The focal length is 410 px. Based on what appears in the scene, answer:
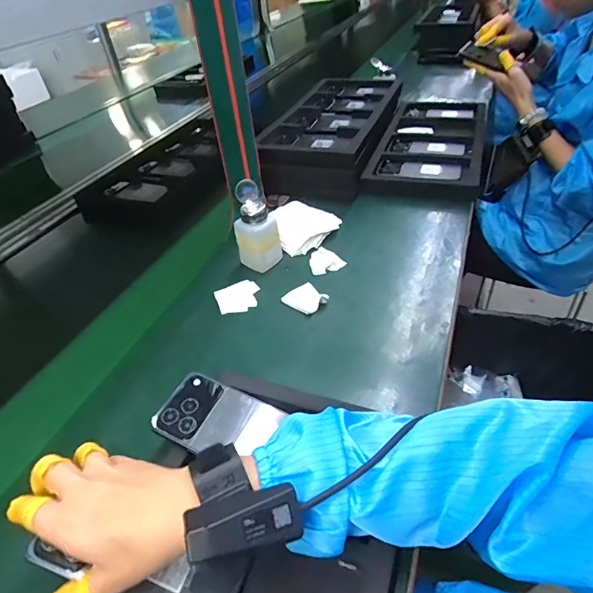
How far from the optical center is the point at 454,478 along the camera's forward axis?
271 mm

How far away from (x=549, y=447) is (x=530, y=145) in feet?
2.445

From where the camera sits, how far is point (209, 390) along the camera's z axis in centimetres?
43.3

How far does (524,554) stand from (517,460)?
55mm

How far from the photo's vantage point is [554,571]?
0.229 metres

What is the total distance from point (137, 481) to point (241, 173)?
487mm

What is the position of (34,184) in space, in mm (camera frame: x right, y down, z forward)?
(-778, -332, 1228)

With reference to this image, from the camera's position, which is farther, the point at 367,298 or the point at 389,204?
the point at 389,204

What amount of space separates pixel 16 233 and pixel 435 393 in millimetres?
840

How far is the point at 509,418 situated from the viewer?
267 millimetres

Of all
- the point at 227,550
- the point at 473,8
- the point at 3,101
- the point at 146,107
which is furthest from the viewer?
the point at 146,107

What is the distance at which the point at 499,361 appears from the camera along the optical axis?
76.0 cm

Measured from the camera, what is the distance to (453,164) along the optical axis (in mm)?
799

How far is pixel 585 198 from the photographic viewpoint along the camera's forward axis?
75.7cm

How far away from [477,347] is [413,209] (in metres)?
0.280

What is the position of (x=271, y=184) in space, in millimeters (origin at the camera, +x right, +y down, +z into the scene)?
(-49, -221, 819)

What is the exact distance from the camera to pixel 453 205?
75.1cm

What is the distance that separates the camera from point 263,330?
56.3 cm

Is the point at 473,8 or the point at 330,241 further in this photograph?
the point at 473,8

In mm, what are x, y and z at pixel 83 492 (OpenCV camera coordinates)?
(-151, 140, 295)

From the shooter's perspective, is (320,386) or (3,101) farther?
(3,101)

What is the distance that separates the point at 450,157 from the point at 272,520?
783 mm

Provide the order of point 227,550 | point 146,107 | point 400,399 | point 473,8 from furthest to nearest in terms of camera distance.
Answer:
point 146,107
point 473,8
point 400,399
point 227,550
